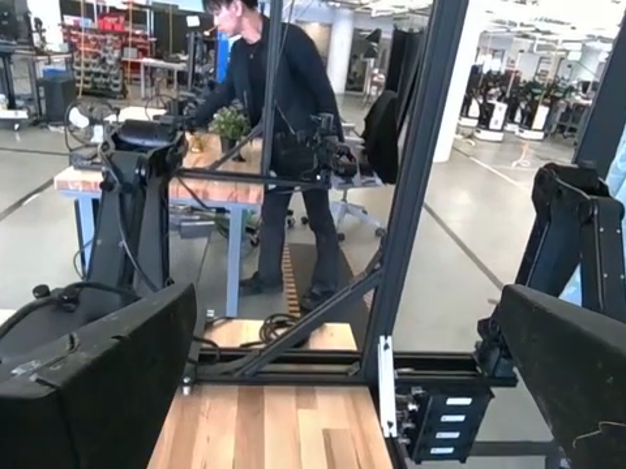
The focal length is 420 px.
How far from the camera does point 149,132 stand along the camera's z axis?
54.2 cm

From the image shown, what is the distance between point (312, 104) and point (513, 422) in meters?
1.675

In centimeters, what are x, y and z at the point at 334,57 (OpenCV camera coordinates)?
(19.5, -161.0, 385.3)

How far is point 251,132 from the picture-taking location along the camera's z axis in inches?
79.82

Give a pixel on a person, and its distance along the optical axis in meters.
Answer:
[284,117], 1.802 meters

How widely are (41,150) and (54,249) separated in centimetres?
216.4

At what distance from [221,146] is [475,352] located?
159.8 cm

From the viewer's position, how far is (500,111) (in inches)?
185.75

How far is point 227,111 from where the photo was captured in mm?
2059

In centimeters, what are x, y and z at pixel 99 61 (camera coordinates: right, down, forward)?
(-237.3, -192.3, 467.8)

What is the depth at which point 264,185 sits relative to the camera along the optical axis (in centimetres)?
176.1

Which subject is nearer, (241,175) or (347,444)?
(347,444)

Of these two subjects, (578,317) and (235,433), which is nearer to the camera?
(578,317)

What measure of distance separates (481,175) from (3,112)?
5.461 metres

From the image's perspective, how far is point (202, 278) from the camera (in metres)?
2.420

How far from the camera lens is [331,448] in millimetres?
622

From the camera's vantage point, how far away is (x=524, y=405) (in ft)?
6.543

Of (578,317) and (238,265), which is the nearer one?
(578,317)
